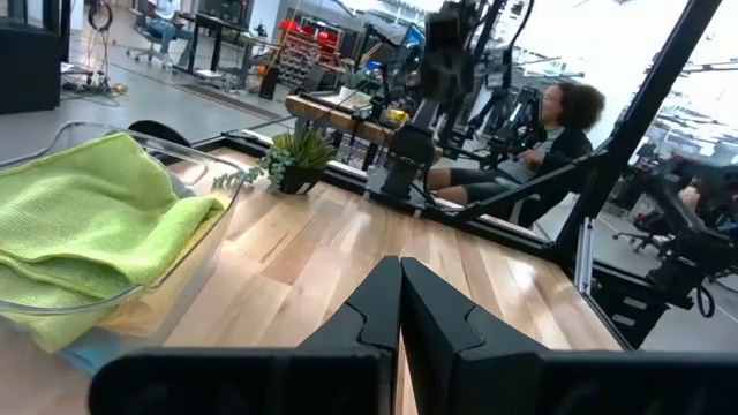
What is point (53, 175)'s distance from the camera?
250 millimetres

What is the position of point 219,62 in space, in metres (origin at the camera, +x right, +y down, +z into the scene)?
(-2.140, -2.085, 5.241)

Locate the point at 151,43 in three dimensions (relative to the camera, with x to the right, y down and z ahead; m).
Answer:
(-2.969, -2.262, 5.000)

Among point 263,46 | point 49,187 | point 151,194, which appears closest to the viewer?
point 49,187

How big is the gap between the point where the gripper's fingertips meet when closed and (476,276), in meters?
0.520

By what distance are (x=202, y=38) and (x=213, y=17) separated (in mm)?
343

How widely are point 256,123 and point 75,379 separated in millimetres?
4538

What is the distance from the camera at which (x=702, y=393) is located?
36 millimetres

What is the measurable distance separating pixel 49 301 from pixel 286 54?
18.079ft

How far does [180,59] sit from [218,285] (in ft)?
19.003

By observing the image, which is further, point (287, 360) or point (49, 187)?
point (49, 187)

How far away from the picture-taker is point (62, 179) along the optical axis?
24.9 centimetres

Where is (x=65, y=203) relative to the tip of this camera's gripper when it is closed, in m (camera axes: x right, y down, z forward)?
(-0.211, -0.024, 0.133)

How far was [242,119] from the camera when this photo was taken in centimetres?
449.1

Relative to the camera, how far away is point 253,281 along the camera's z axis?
398 mm

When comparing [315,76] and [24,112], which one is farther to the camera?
[315,76]

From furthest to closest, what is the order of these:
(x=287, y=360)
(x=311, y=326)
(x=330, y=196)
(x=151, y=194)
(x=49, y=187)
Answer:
1. (x=330, y=196)
2. (x=311, y=326)
3. (x=151, y=194)
4. (x=49, y=187)
5. (x=287, y=360)

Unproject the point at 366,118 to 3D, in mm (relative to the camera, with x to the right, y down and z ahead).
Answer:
(-26, -453, 1833)

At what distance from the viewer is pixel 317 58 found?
5.128 meters

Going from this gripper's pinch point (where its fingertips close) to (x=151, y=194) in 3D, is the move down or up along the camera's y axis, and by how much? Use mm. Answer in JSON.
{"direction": "up", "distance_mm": 31}

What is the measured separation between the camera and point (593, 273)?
769mm

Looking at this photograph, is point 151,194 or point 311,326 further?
point 311,326

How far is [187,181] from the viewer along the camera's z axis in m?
0.561

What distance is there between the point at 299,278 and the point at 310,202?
0.783 feet

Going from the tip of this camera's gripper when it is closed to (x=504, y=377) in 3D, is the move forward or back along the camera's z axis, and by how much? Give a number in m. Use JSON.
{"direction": "back", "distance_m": 0.066}

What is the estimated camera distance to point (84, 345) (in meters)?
0.259

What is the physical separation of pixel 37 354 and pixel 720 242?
101.3cm
